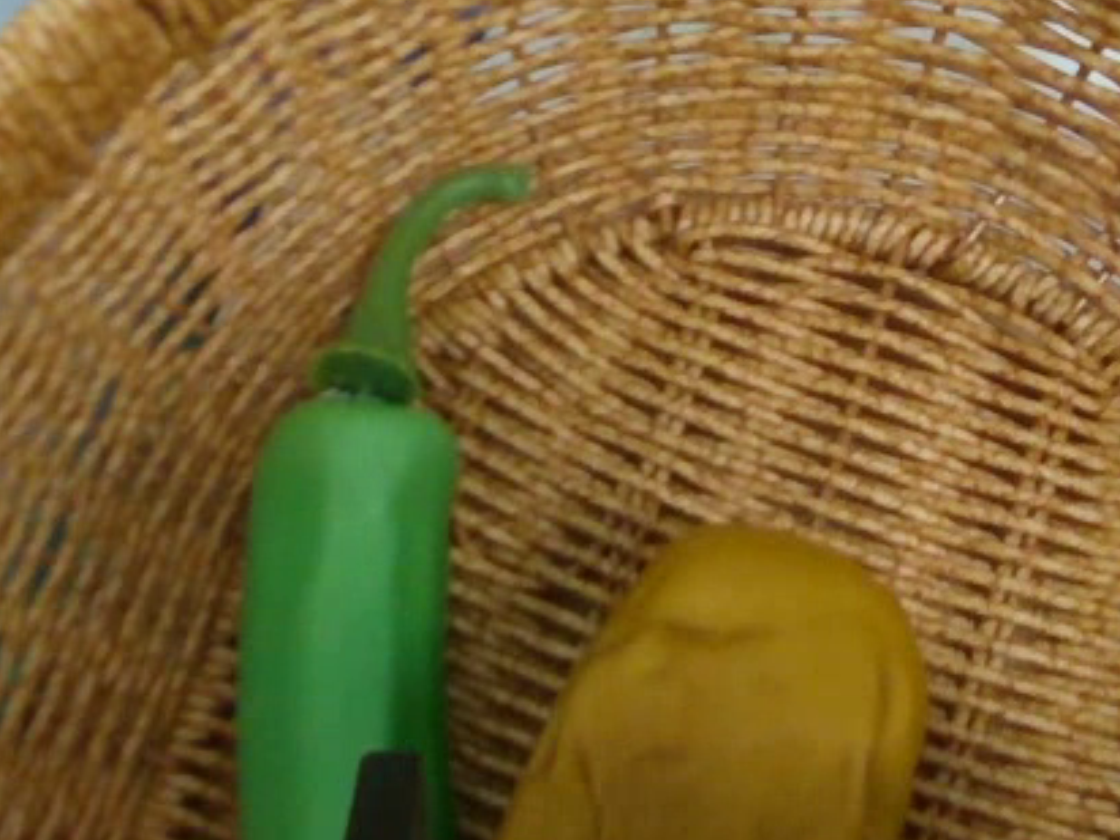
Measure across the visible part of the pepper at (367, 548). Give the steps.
Physical size: about 2.8 cm
Endpoints: (247, 536), (447, 556)
Size in pixels = sqrt((447 - 247)^2 + (556 - 536)^2) = 201 px
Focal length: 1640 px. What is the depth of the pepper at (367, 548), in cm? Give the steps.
Distance = focal length * physical size / size in pixels = 1640 * 2.8 / 201 = 22.8 cm
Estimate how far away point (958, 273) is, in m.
0.255
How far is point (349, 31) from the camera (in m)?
0.238
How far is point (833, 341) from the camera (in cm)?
25.3
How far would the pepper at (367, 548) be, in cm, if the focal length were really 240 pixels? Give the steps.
Distance = focal length * physical size / size in pixels = 240 * 2.8 / 201 = 3.3 cm
